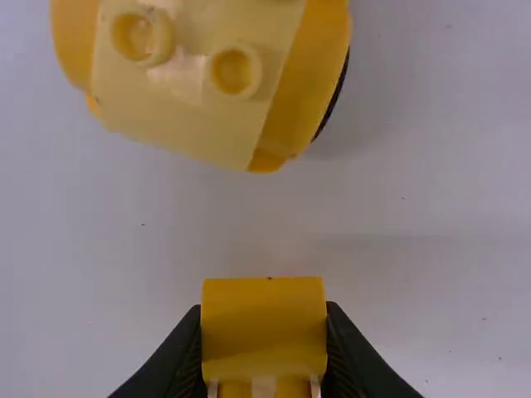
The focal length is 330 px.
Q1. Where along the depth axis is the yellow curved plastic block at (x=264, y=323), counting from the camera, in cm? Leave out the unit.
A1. 8.1

